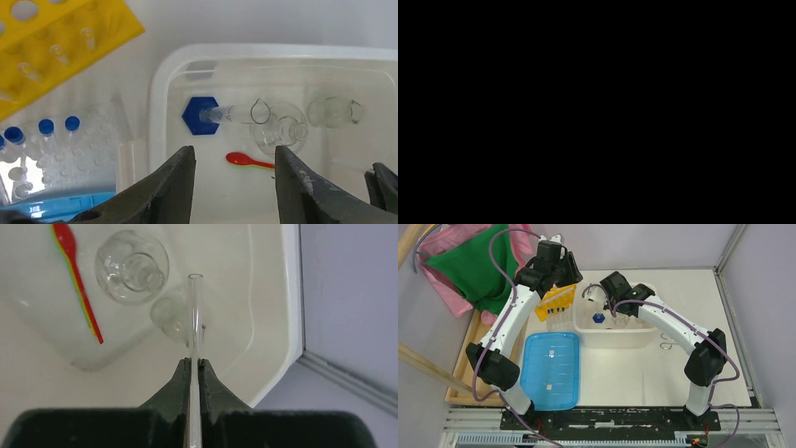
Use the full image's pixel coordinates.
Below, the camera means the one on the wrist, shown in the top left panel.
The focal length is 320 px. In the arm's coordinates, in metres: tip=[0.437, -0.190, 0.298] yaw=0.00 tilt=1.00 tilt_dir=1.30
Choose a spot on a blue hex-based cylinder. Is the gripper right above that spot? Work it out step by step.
Blue hex-based cylinder: at (201, 116)
Where the gripper would land: (151, 140)
Error right in the image ≈ 0.063 m
Error up in the image ≈ 0.032 m
Image right, in the arm's axes = (cos(yaw), sin(yaw)) = (cos(0.00), sin(0.00)) = (1.000, 0.000)
Image up, in the arm's axes = (-sin(yaw), cos(yaw)) = (0.000, 1.000)
Move = error right × image right + error up × image up = 0.063 × (1.000, 0.000) + 0.032 × (0.000, 1.000) = (0.063, 0.032) m
New position = tip + move = (0.437, -0.190) + (0.063, 0.032) = (0.500, -0.158) m
Distance to move = √(0.063² + 0.032²) = 0.071 m
Lined up (within 0.02 m)? 0.071 ≥ 0.02, so no
